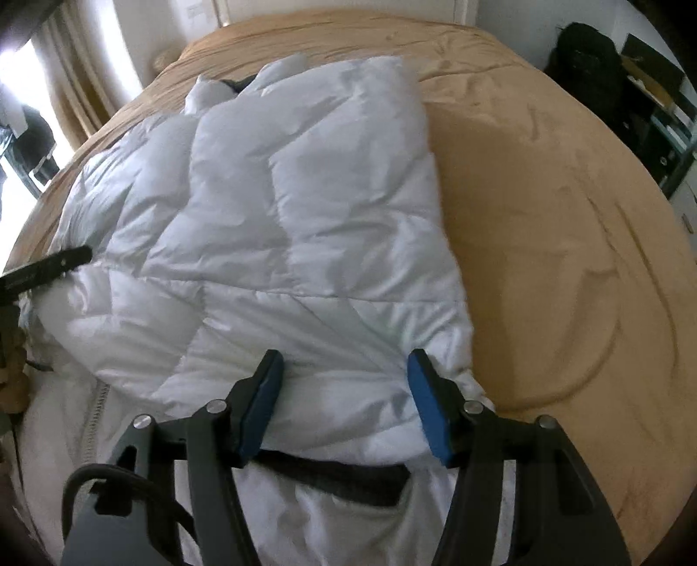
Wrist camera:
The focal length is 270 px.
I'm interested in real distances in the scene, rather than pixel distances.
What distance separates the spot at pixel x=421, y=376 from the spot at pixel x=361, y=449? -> 4.1 cm
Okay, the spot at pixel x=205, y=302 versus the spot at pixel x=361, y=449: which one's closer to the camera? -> the spot at pixel x=361, y=449
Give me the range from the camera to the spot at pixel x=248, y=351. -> 11.3 cm
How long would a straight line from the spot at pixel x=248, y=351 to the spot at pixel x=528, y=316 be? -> 15.5 cm
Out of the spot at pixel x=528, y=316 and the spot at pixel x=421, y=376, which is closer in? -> the spot at pixel x=421, y=376
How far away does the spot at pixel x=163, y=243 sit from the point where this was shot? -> 13.1 cm
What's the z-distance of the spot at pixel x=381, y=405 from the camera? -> 9.8 cm
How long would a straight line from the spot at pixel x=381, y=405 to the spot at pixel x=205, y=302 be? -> 9.6 cm
